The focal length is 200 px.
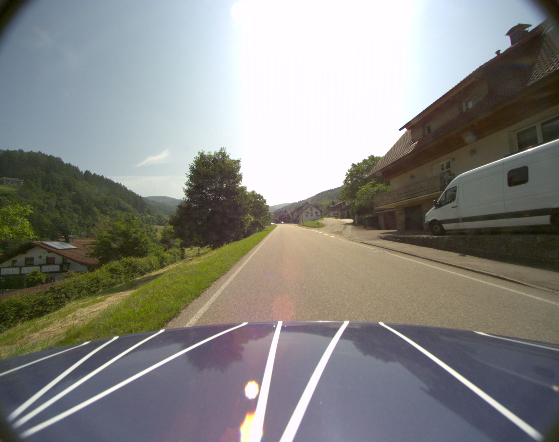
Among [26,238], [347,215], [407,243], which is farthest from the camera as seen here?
[347,215]

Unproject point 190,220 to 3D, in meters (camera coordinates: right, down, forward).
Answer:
(-8.64, -0.24, 18.93)

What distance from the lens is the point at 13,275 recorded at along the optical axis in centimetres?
2510

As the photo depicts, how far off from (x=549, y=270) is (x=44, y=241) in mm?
45420

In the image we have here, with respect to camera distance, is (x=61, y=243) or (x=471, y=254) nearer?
(x=471, y=254)

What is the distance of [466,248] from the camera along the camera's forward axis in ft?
24.2

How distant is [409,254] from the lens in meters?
8.86

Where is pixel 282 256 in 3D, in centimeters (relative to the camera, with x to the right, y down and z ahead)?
(9, 162, 941)

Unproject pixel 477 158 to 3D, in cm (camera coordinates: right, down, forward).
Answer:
(1096, -358, 1091)

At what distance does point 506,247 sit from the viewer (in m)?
6.02

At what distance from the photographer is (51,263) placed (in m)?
27.4

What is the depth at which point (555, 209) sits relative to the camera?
16.9 ft

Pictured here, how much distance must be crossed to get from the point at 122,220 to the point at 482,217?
38.1 m

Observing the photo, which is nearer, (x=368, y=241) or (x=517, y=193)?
(x=517, y=193)

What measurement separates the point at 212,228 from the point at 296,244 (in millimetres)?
8496

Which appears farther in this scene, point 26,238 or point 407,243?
point 407,243

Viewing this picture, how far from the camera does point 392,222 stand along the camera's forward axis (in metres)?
23.5

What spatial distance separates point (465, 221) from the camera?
305 inches

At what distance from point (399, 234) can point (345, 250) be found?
692 cm

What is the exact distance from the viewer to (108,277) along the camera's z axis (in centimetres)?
1928

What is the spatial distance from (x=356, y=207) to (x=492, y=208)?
24.0 m

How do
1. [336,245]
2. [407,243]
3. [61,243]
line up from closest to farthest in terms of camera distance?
1. [407,243]
2. [336,245]
3. [61,243]

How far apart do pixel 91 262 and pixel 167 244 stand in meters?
35.8
